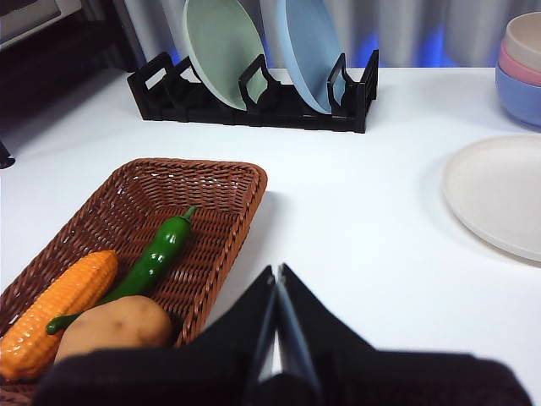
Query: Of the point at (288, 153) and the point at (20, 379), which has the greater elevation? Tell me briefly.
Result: It's the point at (20, 379).
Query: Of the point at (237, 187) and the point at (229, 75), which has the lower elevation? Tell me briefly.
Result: It's the point at (237, 187).
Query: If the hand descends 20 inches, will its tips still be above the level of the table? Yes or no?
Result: No
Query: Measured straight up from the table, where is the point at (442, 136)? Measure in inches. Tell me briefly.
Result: Its height is 0.0 inches.
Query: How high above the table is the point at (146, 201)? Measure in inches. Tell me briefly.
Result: Its height is 0.9 inches.
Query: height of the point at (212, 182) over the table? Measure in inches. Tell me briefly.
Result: It's 1.8 inches up.
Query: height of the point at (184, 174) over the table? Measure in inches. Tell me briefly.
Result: Its height is 2.1 inches.
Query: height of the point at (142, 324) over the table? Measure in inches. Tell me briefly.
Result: It's 2.7 inches up.
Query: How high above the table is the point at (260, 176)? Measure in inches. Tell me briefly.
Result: It's 2.5 inches up.
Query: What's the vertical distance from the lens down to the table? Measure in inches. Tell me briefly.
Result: It's 12.6 inches up.
